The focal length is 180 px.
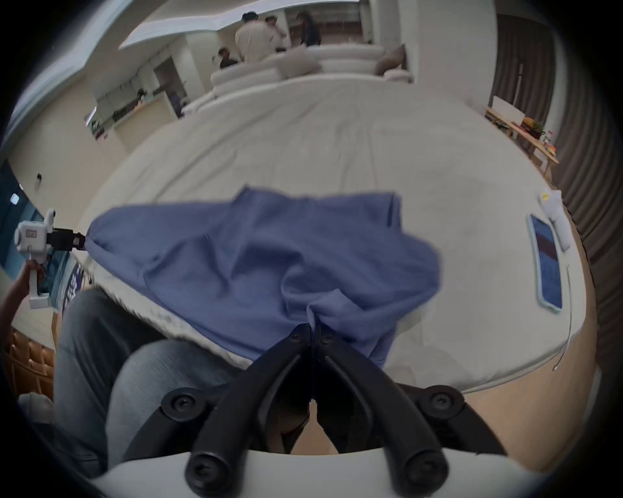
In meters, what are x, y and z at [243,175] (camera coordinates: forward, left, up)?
(0.249, 0.100, 0.109)

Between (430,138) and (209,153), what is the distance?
1.459ft

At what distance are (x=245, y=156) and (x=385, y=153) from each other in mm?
228

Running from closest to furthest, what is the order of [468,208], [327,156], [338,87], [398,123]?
1. [468,208]
2. [327,156]
3. [398,123]
4. [338,87]

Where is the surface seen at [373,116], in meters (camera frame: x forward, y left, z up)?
(0.315, -0.134, 0.284)

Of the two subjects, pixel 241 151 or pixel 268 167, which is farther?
pixel 241 151

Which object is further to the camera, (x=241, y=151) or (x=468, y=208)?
(x=241, y=151)

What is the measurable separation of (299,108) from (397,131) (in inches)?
10.61

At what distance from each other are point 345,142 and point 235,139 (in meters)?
0.239

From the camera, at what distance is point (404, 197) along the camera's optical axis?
0.194 metres

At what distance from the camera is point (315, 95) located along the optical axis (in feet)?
1.515

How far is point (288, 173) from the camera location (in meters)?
0.241

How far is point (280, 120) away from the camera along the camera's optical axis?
0.352 meters

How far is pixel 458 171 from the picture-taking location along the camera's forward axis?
205 mm

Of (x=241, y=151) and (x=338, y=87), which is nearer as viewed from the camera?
(x=241, y=151)

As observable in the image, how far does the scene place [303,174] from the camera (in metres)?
0.235

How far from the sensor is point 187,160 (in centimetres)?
33.1

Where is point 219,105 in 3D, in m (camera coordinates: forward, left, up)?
(0.679, 0.467, 0.738)

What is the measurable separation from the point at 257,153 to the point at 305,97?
0.371 metres

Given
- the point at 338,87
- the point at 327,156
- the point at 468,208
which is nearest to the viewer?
the point at 468,208

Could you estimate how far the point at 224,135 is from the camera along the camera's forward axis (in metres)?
0.360

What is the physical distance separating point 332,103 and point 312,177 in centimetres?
33.6

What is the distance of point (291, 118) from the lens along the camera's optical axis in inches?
13.71
